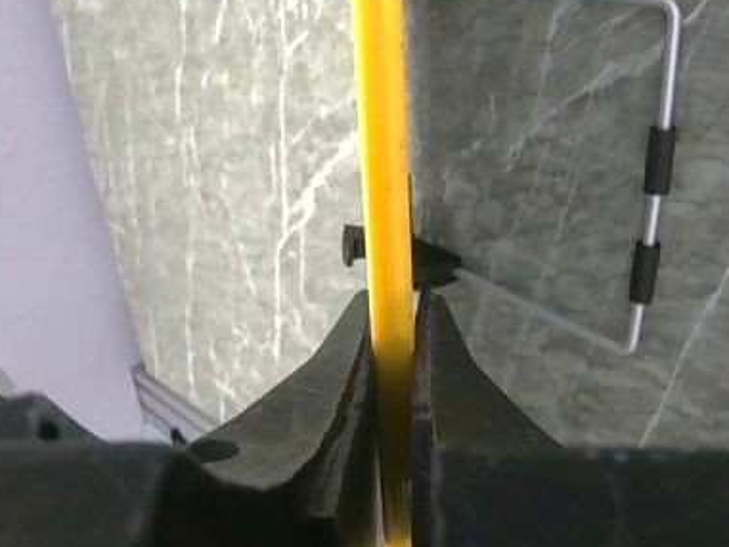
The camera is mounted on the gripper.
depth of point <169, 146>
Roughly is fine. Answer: 25 in
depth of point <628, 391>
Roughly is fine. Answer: 13 in
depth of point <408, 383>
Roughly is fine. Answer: 4 in
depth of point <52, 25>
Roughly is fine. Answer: 30 in
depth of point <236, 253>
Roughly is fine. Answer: 24 in
